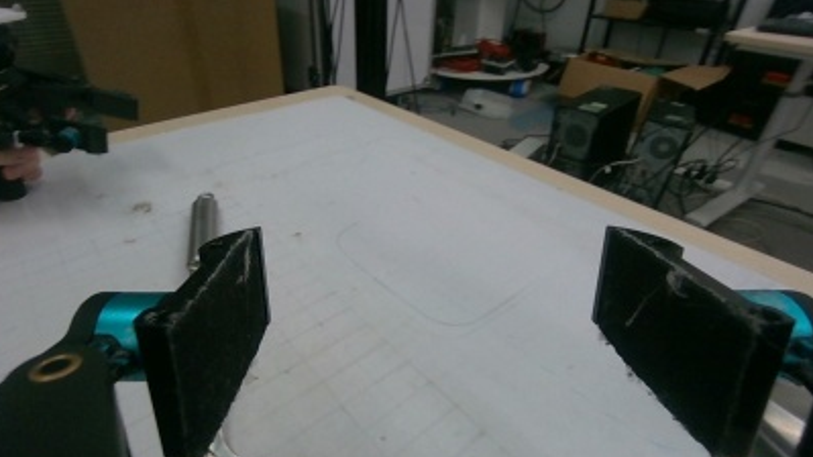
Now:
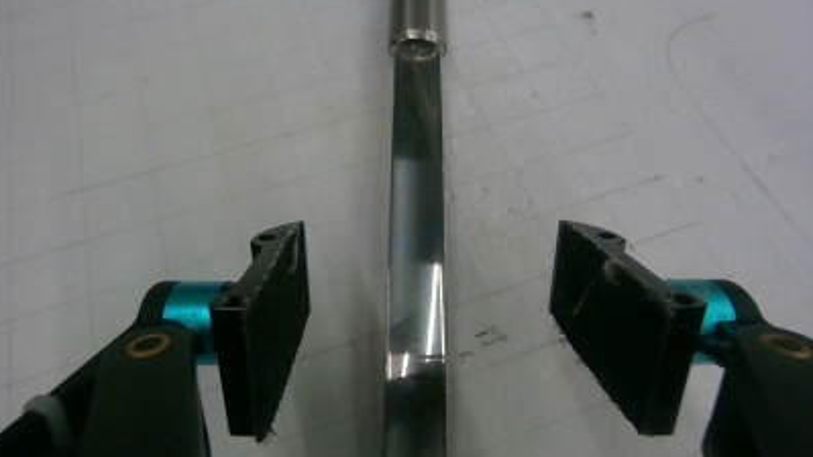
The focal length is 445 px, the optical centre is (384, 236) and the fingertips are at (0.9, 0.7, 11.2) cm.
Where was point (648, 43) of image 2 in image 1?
[328, 239]
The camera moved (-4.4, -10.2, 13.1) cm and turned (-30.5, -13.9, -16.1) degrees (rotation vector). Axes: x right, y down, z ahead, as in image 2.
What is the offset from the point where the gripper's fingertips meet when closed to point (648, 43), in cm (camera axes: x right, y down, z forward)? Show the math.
In image 1: (328, 239)
Lens distortion: small
Without the rotation = (328, 239) rotated by (30.5, 13.9, 16.1) degrees = (477, -22)
Disparity in x = 477 - 648 = -171 px
Pixels from centre = 477 - 384 = 93 px
Depth = (focal length * move right - pixels from centre * move ahead) / disparity = (445 * (-4.4) - 93 * 13.1) / (-171) = (-1958 - 1218.3) / (-171) = -3176.3 / (-171) = 18.6 cm
Right of the camera: about 11.2 cm
Down from the camera: about -8.1 cm
Offset = (right, down, depth) - fingertips = (11.2, -8.1, 18.6) - (0.9, 0.7, 11.2) = (10.3, -8.8, 7.4) cm
Would closing now pinch that exact spot? no
